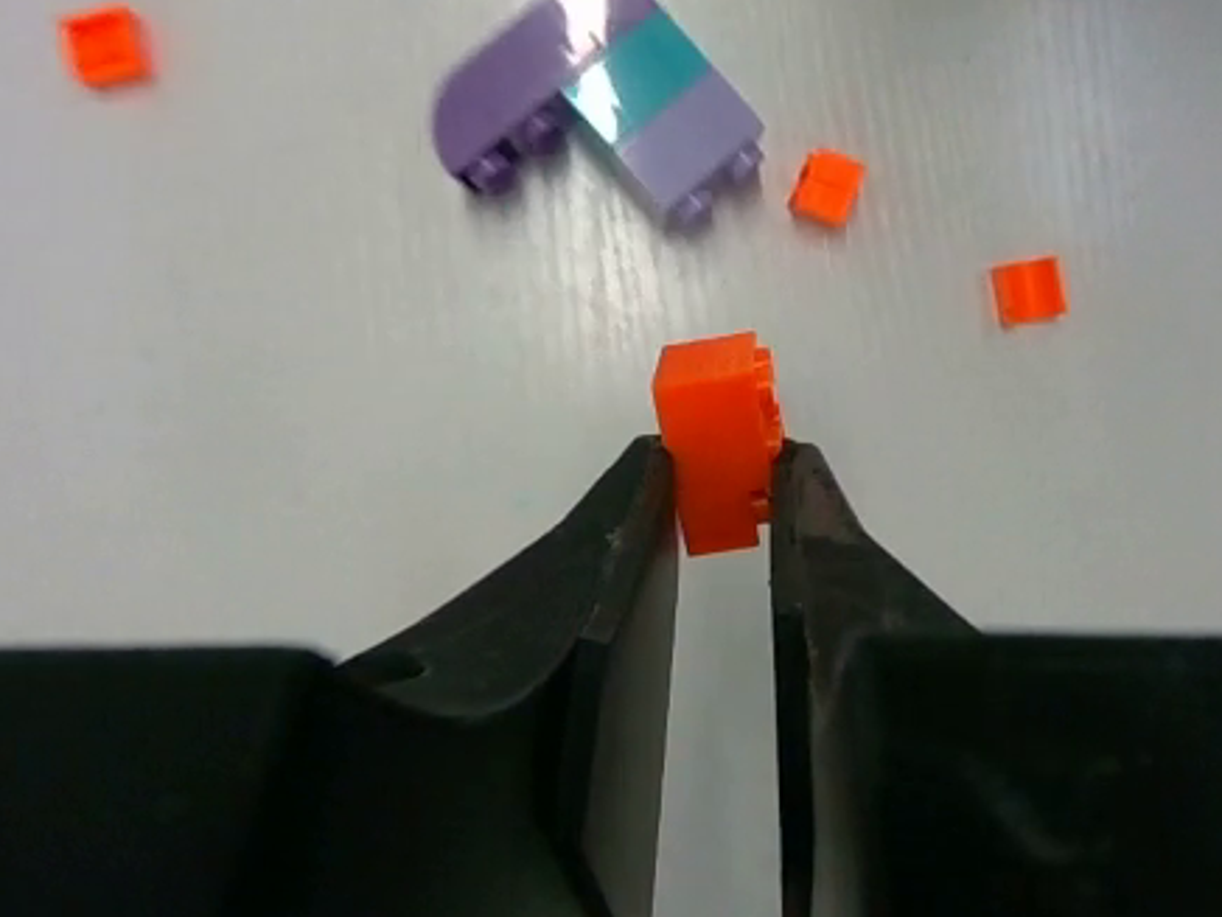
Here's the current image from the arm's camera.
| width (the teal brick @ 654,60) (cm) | 1.9 |
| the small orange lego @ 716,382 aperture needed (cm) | 1.4 |
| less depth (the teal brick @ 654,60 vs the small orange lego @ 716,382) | small orange lego |
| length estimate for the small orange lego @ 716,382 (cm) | 2.7 |
